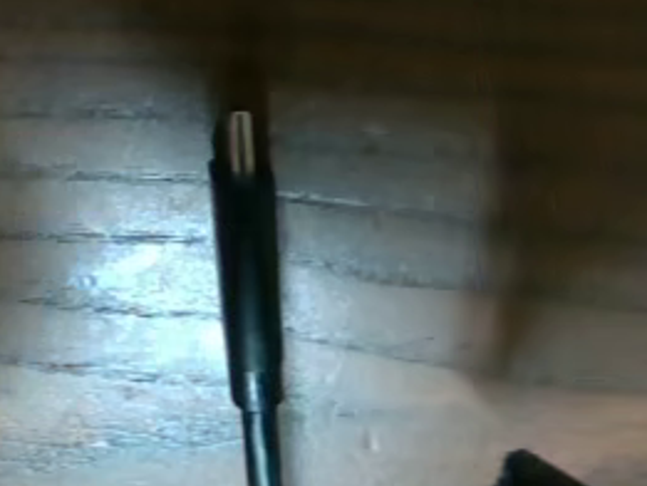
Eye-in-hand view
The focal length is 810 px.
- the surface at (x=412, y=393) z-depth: 109 mm
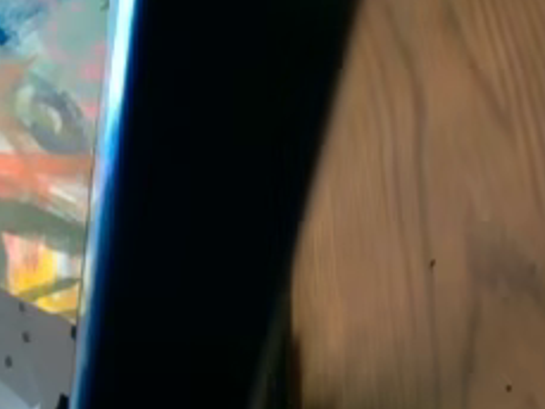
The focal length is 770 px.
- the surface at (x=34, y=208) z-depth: 1152 mm
